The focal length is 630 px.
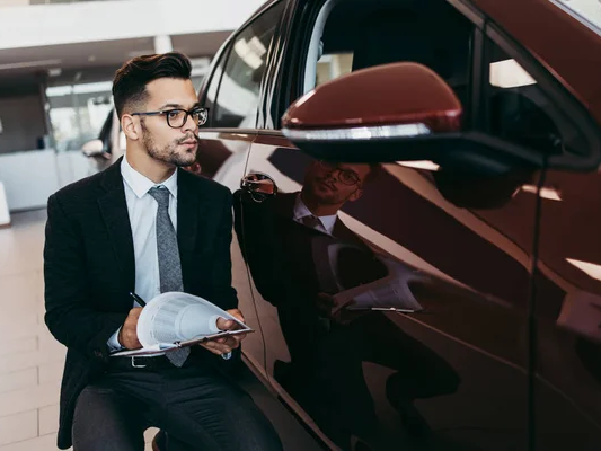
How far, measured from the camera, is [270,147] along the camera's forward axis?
157cm

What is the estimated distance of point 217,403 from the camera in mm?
1590

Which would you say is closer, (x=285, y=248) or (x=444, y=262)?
(x=444, y=262)

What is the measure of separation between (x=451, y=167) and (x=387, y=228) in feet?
0.63

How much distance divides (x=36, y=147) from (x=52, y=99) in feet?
6.87

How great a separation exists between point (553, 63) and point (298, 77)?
929 millimetres

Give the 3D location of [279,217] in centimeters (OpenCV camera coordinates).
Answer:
(-5, -2, 145)

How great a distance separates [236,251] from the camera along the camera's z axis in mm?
1790

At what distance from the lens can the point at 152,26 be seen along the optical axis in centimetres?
979

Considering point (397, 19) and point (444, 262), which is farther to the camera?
point (397, 19)

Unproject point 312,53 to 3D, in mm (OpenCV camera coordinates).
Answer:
(33, -463, 1695)

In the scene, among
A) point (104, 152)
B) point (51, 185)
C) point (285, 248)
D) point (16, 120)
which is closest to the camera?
point (285, 248)

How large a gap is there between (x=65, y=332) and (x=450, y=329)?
1.03 m

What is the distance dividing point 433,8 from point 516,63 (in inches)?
29.5

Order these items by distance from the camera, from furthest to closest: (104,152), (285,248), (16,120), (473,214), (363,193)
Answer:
(16,120) → (104,152) → (285,248) → (363,193) → (473,214)

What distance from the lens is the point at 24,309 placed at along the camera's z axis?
15.1 feet

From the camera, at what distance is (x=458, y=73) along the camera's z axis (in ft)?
4.92

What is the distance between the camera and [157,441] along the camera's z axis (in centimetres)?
194

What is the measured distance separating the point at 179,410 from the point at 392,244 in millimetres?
849

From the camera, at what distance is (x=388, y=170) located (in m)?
1.06

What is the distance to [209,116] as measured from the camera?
2.58 metres

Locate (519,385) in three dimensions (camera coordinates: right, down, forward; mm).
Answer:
(275, 201, 799)
